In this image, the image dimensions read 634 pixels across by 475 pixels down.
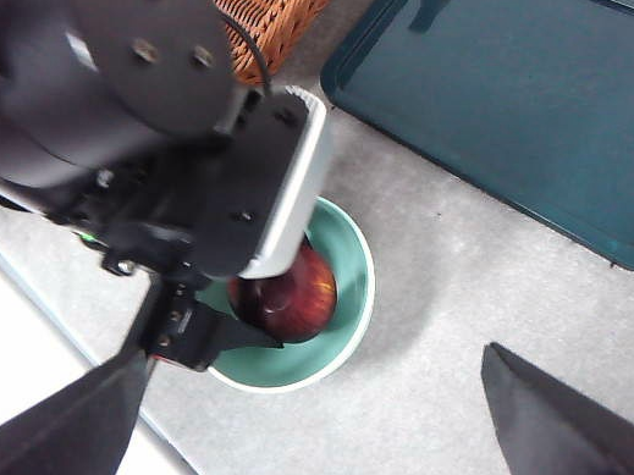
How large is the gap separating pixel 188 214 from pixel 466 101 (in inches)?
9.99

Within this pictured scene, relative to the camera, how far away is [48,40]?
13.0 centimetres

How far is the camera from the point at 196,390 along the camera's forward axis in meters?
0.372

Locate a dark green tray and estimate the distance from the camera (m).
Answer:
(524, 99), 0.363 m

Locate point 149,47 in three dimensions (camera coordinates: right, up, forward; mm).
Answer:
(-42, 48, 139)

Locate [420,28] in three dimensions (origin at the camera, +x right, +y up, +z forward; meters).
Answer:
(0.077, 0.155, 0.407)

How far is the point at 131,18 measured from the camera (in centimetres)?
13.5

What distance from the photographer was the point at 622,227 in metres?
0.320

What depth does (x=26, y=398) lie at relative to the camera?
41.1 cm

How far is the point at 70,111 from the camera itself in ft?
0.455

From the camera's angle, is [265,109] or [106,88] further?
[265,109]

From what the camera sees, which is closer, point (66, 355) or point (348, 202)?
point (348, 202)

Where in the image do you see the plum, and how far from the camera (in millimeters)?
[286, 296], 307 millimeters

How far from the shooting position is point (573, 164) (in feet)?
1.118

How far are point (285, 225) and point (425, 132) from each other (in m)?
0.223

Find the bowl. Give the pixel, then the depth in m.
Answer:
(343, 250), 0.334 m

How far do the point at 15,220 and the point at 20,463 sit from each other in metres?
0.452

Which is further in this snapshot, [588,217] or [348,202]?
[348,202]

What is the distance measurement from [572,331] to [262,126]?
0.741 feet

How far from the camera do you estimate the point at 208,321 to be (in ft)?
0.852
